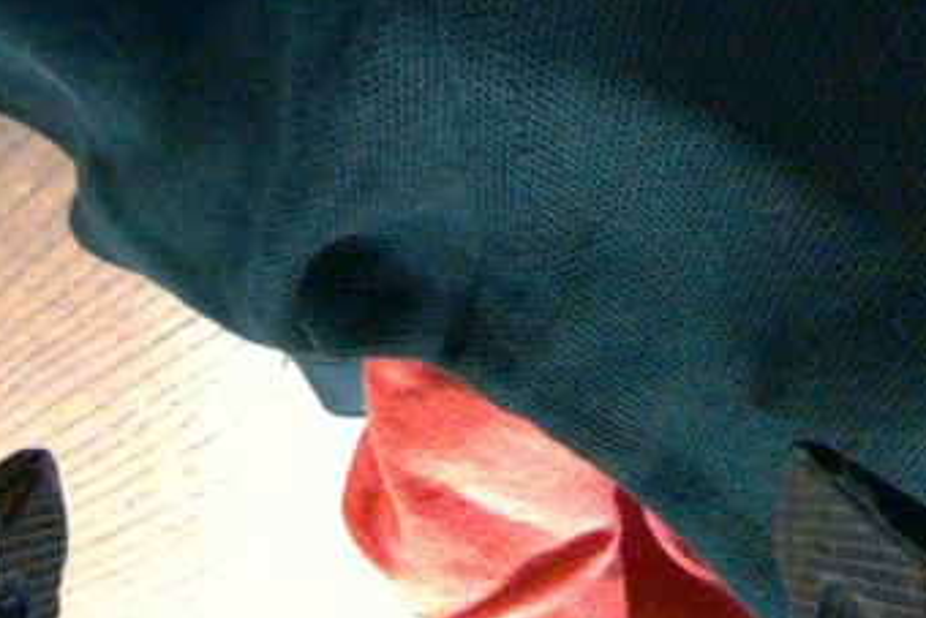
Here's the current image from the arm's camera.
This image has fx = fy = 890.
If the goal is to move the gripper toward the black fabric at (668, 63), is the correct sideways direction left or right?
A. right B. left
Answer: A
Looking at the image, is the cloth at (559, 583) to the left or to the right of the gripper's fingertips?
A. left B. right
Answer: B
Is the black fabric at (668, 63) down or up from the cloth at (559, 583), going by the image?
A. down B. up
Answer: B
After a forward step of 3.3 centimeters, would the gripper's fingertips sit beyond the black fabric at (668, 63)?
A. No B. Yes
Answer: B
